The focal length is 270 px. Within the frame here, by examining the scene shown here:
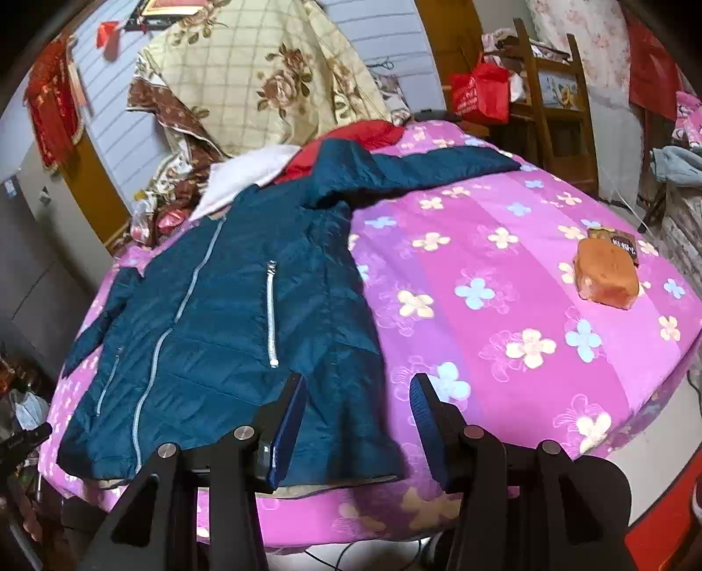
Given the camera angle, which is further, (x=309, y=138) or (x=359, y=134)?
(x=309, y=138)

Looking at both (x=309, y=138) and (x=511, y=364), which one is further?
(x=309, y=138)

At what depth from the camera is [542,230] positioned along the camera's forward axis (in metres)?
0.28

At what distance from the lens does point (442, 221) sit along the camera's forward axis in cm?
34.9

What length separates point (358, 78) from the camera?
28.79 inches

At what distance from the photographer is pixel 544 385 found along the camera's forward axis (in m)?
0.17

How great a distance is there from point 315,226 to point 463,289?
0.734 ft

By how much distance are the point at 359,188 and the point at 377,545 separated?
44.6 centimetres

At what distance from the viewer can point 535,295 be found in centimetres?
22.4

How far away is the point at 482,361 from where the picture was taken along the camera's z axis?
0.20 m

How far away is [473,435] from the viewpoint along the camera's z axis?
0.07 meters

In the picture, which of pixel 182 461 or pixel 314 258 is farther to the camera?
pixel 314 258

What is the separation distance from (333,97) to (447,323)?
3.590 feet

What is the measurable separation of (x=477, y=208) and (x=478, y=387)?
279mm

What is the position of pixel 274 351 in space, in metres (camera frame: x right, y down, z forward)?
(-0.073, 0.036, 0.244)

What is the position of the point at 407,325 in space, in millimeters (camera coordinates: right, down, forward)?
(51, 12, 248)

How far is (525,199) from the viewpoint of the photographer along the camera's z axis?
0.34 meters
